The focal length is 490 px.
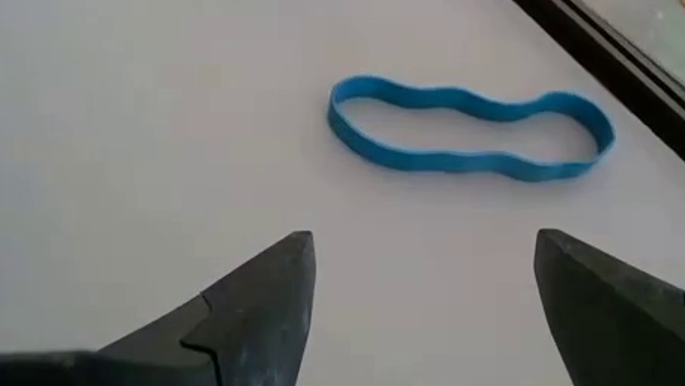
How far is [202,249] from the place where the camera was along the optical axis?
0.22 metres

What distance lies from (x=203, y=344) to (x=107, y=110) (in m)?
0.21

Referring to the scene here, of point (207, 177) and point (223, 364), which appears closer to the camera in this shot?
point (223, 364)

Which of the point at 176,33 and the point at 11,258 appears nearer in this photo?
the point at 11,258

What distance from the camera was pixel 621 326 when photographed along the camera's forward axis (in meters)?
0.07

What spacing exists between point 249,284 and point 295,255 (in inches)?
0.58

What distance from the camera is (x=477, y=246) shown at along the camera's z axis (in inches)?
9.08

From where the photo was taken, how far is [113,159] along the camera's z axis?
23.2 centimetres

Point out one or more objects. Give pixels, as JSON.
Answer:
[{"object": "teal-blue band", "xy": [470, 130]}]

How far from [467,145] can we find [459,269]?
0.07 meters

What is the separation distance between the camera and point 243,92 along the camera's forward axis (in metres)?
0.26

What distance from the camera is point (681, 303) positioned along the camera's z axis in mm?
68

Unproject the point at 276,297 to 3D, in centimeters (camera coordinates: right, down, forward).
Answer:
(-1.1, 1.7, 8.3)

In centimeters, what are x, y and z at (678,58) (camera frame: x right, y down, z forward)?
(121.2, -48.6, 165.0)

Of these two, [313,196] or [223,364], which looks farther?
[313,196]

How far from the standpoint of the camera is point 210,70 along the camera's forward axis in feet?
0.86

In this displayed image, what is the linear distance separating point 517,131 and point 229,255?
0.542ft

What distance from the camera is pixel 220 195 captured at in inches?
9.03
